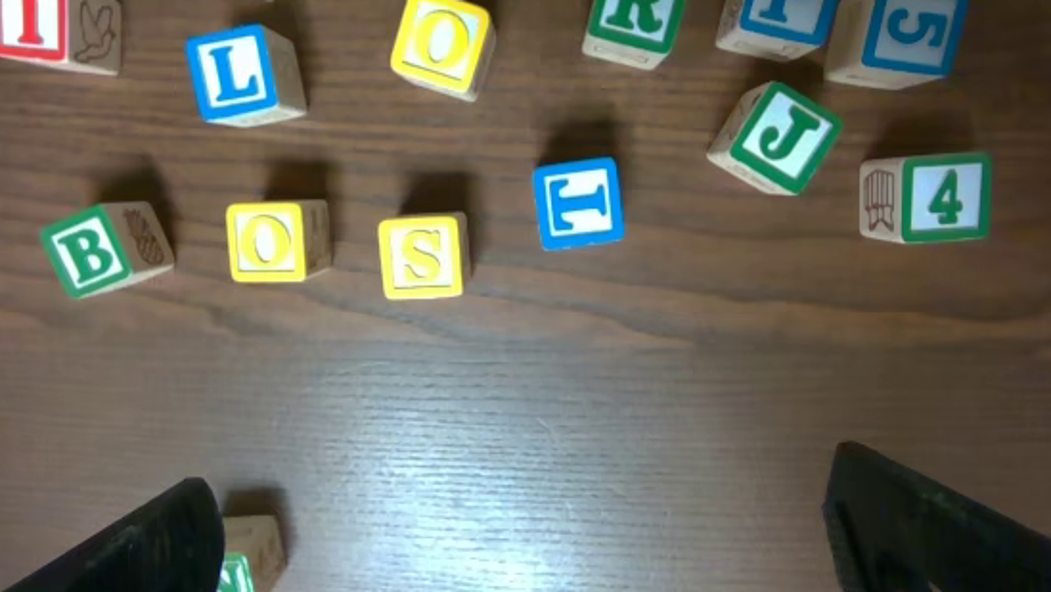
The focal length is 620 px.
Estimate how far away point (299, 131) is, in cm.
25.7
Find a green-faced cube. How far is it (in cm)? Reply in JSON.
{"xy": [923, 205], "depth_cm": 21.7}
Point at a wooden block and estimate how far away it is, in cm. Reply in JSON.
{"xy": [108, 244], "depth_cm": 24.0}
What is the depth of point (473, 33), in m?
0.218
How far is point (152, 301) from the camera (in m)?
0.274
